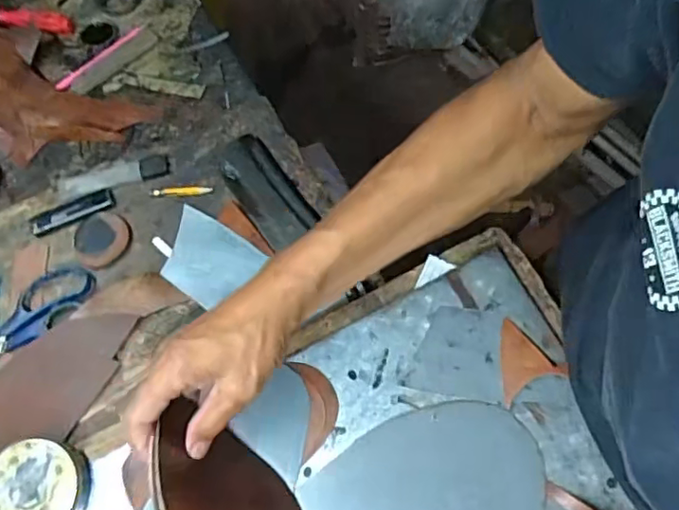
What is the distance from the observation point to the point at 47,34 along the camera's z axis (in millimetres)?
704

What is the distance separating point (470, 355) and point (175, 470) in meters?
0.244

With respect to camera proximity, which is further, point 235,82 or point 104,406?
point 235,82

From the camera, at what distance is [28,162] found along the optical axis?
64.9 cm

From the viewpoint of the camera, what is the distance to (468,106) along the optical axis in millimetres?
393

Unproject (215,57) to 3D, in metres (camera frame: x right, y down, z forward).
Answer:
(-0.144, -0.230, 0.695)

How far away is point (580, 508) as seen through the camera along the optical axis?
44.3 cm

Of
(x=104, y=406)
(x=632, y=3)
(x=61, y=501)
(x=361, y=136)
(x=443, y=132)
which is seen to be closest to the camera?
(x=632, y=3)

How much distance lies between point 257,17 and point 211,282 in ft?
5.662

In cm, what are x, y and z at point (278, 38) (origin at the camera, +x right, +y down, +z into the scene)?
(-20.6, -73.5, 203.0)

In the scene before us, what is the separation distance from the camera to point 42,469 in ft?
1.508

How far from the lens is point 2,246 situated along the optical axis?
59.1 centimetres

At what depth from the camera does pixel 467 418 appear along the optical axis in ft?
1.569

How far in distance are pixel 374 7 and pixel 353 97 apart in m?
0.306

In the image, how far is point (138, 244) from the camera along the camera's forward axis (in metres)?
0.584

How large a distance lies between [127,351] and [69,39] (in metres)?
0.407

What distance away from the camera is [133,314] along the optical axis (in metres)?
0.550

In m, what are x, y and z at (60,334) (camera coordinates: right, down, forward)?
(-0.252, 0.071, 0.539)

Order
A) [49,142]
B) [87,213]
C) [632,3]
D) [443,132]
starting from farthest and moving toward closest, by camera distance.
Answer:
[49,142]
[87,213]
[443,132]
[632,3]

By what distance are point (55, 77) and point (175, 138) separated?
0.603 ft

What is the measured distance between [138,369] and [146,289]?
73 millimetres

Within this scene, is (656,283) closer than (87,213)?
Yes

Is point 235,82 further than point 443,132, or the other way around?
point 235,82
